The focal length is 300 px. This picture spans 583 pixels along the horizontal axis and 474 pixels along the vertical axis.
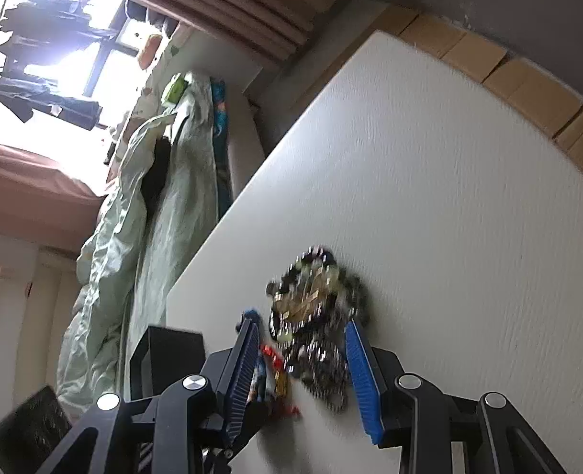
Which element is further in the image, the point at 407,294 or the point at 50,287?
the point at 50,287

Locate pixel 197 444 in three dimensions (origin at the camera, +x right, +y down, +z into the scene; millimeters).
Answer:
(-25, 53, 60)

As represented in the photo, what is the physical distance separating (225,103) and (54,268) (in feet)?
6.853

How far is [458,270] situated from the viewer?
11.2 centimetres

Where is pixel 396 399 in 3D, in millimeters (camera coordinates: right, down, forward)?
(31, 48, 73)

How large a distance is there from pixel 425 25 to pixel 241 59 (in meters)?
1.027

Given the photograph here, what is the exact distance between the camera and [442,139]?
0.437 feet

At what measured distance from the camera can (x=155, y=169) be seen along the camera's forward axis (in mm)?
750

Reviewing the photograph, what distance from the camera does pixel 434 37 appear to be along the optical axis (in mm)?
692

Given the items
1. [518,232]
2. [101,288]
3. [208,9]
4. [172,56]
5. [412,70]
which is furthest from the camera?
[172,56]

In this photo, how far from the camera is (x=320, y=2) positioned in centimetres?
114.4

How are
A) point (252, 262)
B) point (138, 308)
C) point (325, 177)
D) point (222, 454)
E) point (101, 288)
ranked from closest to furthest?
1. point (222, 454)
2. point (325, 177)
3. point (252, 262)
4. point (138, 308)
5. point (101, 288)

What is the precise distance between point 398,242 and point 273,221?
0.122 meters

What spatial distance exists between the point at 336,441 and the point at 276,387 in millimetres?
60

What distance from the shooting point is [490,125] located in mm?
110

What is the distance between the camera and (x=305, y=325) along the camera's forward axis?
15.8 centimetres

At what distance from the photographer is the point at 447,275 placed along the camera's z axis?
11.6cm

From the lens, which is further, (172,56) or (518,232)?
(172,56)

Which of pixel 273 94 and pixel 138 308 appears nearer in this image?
pixel 138 308

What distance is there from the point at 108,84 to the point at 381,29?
2321mm

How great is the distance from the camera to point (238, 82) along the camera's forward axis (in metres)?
1.516

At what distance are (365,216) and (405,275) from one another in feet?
0.148

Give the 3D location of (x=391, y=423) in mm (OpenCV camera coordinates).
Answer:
(27, 51, 65)
